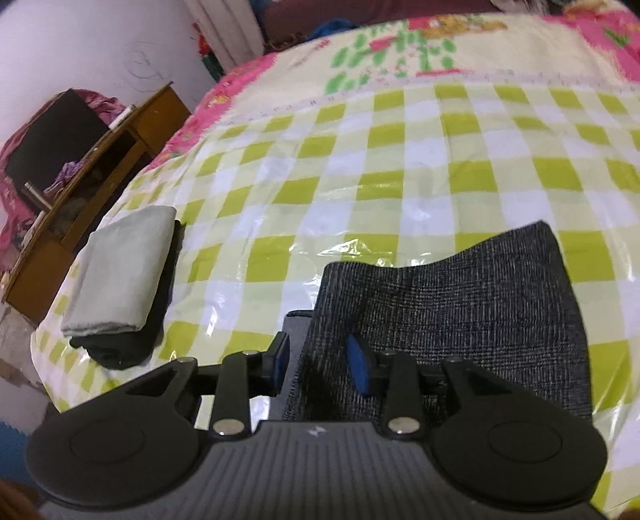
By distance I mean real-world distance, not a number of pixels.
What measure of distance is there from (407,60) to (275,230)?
50.4cm

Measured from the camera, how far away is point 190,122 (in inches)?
36.48

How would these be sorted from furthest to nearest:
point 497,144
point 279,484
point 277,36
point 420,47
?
point 277,36, point 420,47, point 497,144, point 279,484

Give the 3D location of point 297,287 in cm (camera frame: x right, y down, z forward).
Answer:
(-1.6, 1.8, 28.4)

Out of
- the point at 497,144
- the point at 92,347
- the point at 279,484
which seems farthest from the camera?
the point at 92,347

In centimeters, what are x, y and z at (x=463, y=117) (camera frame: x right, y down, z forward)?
(20.6, -20.9, 34.0)

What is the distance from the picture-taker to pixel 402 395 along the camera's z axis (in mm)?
66

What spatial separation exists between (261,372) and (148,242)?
1.276 ft

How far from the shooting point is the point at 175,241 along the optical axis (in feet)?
1.485

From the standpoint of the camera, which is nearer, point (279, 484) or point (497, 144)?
point (279, 484)

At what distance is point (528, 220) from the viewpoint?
22.6 cm

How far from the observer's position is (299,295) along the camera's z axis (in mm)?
279

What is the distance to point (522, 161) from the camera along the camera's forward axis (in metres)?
0.262

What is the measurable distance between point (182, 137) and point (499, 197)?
922 mm

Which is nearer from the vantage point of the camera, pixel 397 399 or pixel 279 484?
pixel 279 484

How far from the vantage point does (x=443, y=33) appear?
56.4 cm

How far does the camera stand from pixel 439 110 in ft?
1.205

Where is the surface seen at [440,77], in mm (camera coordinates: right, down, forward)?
(225, -343, 423)

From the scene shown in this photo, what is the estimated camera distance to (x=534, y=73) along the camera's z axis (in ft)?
1.142

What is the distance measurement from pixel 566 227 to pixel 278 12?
2.245m

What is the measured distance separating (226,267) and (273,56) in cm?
115.5

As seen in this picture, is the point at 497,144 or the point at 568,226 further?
the point at 497,144

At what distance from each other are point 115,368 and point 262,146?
428mm
